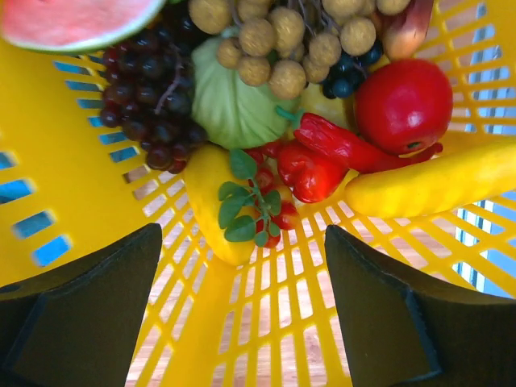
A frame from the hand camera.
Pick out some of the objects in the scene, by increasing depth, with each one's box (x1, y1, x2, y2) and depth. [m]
watermelon slice: [0, 0, 166, 53]; 0.172 m
yellow plastic basket: [0, 0, 516, 386]; 0.183 m
brown longan bunch: [239, 19, 277, 56]; 0.192 m
yellow banana: [343, 136, 516, 218]; 0.193 m
brown longan bunch: [340, 16, 376, 56]; 0.193 m
brown longan bunch: [268, 6, 305, 52]; 0.198 m
brown longan bunch: [309, 32, 342, 67]; 0.202 m
brown longan bunch: [238, 56, 271, 86]; 0.206 m
brown longan bunch: [217, 37, 243, 69]; 0.211 m
brown longan bunch: [268, 60, 306, 100]; 0.214 m
dark grape bunch: [100, 5, 207, 173]; 0.220 m
green cabbage: [192, 37, 299, 149]; 0.244 m
red tomato: [355, 59, 453, 155]; 0.244 m
red chili pepper: [277, 106, 443, 173]; 0.250 m
red bell pepper: [277, 140, 348, 203]; 0.278 m
dark grape bunch: [322, 40, 383, 99]; 0.282 m
red tomato: [272, 202, 300, 230]; 0.294 m
red tomato: [244, 148, 264, 165]; 0.303 m
red tomato: [260, 139, 282, 159]; 0.307 m

